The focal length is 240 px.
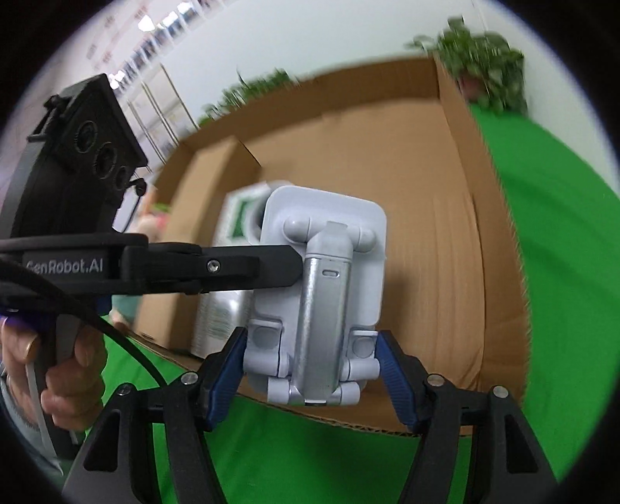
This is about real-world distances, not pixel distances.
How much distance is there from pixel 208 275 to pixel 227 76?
4.981 ft

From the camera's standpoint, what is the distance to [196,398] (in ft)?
0.23

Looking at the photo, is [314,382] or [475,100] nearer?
[314,382]

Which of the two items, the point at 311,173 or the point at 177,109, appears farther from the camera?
the point at 177,109

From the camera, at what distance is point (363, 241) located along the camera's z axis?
10.6cm

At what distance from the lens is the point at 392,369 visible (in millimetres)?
91

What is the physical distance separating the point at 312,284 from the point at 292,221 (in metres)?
0.03

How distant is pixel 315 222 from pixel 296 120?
313mm

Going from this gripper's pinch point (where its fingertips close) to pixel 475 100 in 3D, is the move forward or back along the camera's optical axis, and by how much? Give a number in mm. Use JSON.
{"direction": "forward", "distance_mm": 445}

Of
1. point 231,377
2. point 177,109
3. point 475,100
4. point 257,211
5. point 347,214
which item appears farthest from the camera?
point 177,109

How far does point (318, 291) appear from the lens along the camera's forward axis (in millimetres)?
96

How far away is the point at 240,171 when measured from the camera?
0.25 m

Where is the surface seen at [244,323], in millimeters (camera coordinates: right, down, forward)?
(-46, 39, 158)

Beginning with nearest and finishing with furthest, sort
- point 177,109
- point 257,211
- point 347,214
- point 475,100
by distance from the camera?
point 347,214 < point 257,211 < point 475,100 < point 177,109

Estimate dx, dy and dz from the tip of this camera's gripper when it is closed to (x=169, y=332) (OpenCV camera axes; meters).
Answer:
(-0.112, 0.015, 0.031)

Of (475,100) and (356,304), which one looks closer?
(356,304)

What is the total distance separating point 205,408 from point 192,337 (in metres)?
0.13

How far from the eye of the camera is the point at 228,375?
0.09 meters

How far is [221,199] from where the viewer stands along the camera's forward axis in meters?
0.22

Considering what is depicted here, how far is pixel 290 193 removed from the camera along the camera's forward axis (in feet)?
0.36

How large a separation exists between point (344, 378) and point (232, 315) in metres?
0.10

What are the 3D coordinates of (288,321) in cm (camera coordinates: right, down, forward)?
(-1.0, 2.4, 10.4)

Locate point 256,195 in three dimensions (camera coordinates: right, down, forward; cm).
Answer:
(-4.7, -6.1, 19.7)

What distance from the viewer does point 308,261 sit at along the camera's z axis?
0.10 m

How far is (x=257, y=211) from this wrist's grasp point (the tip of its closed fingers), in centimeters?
10.2

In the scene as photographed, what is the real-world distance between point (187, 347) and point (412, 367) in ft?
0.56

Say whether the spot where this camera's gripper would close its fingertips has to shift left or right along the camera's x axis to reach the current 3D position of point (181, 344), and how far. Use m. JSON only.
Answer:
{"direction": "left", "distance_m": 0.106}
